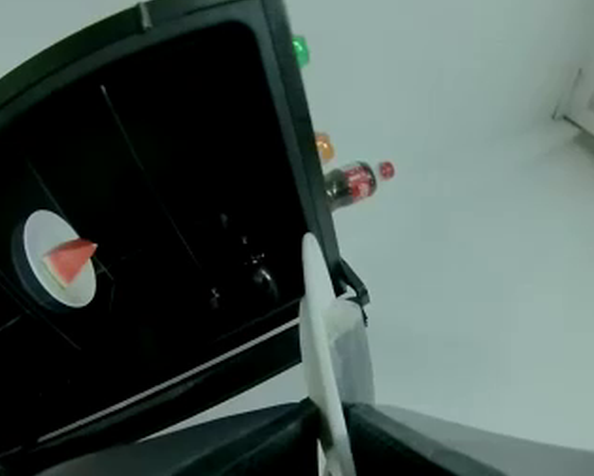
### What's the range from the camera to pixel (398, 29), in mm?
~618 millimetres

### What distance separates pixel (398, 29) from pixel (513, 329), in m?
~0.875 metres

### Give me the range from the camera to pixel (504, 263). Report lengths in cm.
~77.4 centimetres

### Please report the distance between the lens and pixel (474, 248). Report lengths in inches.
~32.2 inches

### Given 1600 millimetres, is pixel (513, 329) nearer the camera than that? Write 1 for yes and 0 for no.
1

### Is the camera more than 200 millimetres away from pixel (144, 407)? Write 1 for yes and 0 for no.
1

